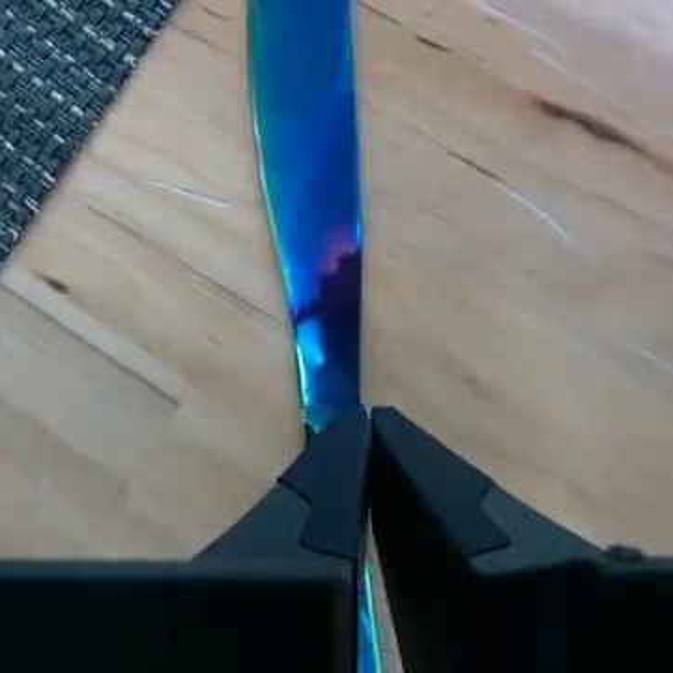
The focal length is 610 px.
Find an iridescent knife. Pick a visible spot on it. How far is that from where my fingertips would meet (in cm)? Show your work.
Where the fingertips would meet: pixel (388, 442), depth ≈ 10.9 cm
Iridescent knife: pixel (300, 28), depth ≈ 12.7 cm
Ahead = object depth - fingertip depth = 12.7 - 10.9 = 1.8 cm
Right of the fingertips ≈ -1.7 cm
Down from the fingertips ≈ -8.3 cm
Straight-line distance = √(ahead² + right² + down²) = √(1.8² + (-1.7)² + (-8.3)²) = 8.7 cm
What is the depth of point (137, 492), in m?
0.139
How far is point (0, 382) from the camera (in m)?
0.141
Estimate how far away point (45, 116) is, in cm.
13.6
